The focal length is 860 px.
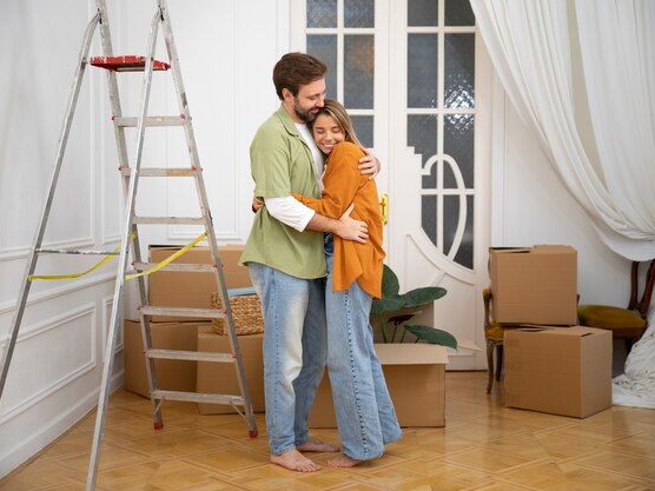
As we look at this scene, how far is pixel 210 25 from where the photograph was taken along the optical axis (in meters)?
5.10

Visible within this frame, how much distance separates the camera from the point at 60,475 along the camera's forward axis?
10.7 ft

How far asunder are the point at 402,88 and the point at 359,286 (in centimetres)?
221

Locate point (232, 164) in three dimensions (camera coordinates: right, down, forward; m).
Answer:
(-0.56, -0.48, 5.12)

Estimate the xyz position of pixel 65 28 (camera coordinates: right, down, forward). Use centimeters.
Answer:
(-119, -98, 392)

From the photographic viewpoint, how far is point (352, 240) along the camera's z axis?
10.6 feet

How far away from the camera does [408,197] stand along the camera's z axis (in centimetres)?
517

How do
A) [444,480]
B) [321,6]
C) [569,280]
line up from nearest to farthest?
[444,480] < [569,280] < [321,6]

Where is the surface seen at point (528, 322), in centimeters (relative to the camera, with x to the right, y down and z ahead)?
(103, 39, 443)

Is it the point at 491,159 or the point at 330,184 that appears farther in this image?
the point at 491,159

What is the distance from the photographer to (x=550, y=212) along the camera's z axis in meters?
5.07

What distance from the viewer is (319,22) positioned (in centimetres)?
516

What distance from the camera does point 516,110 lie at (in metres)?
4.88

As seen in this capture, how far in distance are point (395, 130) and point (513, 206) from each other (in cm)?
83

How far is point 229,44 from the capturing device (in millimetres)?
5101

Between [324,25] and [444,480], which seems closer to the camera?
[444,480]

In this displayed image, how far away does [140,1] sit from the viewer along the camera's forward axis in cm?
507

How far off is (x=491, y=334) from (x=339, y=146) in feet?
5.77

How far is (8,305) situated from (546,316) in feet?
8.52

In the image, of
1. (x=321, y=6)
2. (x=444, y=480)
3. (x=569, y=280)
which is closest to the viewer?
(x=444, y=480)

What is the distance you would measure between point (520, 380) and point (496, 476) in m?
1.10

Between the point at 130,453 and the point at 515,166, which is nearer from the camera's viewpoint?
the point at 130,453

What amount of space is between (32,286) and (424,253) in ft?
8.02
